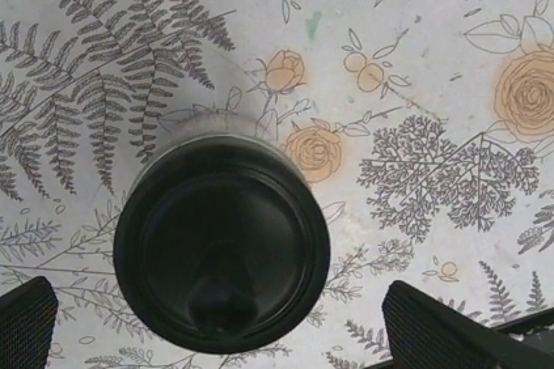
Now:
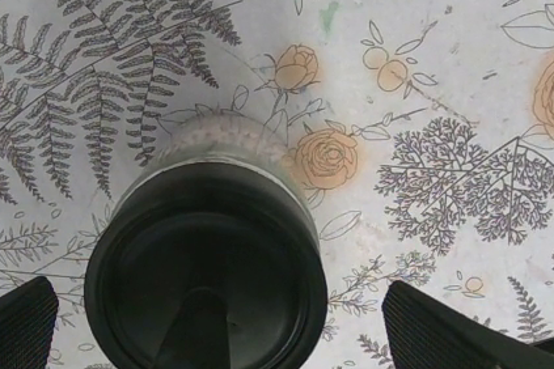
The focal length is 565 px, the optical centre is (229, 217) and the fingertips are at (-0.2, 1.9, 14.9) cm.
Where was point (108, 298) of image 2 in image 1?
[132, 257]
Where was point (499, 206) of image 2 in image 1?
[469, 195]
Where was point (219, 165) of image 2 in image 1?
[229, 138]
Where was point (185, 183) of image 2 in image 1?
[203, 149]
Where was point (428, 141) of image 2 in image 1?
[404, 137]
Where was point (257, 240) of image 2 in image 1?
[268, 196]
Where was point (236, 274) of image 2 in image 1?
[250, 232]
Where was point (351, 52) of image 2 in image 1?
[333, 57]
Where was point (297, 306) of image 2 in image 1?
[304, 260]
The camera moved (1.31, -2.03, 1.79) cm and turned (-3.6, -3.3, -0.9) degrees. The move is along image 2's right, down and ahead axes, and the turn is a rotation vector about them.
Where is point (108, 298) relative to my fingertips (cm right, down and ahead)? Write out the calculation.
Same point in image 1: (132, 257)
Lens distortion: small
Without the rotation = (132, 257) rotated by (3.6, 3.3, 0.9) degrees = (165, 220)
Parallax in y = 220 - 298 = -78 px
Pixels from centre = 220 - 217 = 3 px
Depth = (focal length · move down - pixels from centre · move ahead) / parallax = (565 · (-2.03) - 3 · 1.79) / (-78) = (-1146.95 - 5.37) / (-78) = -1152.32 / (-78) = 14.8 cm
Right of the camera = (x - centre x) · depth / focal length = (108 - 229) · 14.8 / 565 = -3.2 cm
Down from the camera = (y - centre y) · depth / focal length = (298 - 217) · 14.8 / 565 = 2.1 cm
From the fingertips = (right, down, depth) - fingertips = (-3.2, 2.1, 14.8) - (-0.2, 1.9, 14.9) = (-3.0, 0.2, -0.1) cm
Between the fingers? maybe
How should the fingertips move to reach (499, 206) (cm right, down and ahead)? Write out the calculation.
Same point in image 1: (469, 195)
Lens distortion: small
Without the rotation = (469, 195) rotated by (3.6, 3.3, 0.9) degrees = (510, 162)
Parallax in y = 162 - 206 = -44 px
Pixels from centre = 162 - 217 = -55 px
Depth = (focal length · move down - pixels from centre · move ahead) / parallax = (565 · (-2.03) - (-55) · 1.79) / (-44) = (-1146.95 - (-98.45)) / (-44) = -1048.5 / (-44) = 23.8 cm
Right of the camera = (x - centre x) · depth / focal length = (499 - 229) · 23.8 / 565 = 11.4 cm
Down from the camera = (y - centre y) · depth / focal length = (206 - 217) · 23.8 / 565 = -0.5 cm
From the fingertips = (right, down, depth) - fingertips = (11.4, -0.5, 23.8) - (-0.2, 1.9, 14.9) = (11.6, -2.4, 8.9) cm
Between the fingers? no
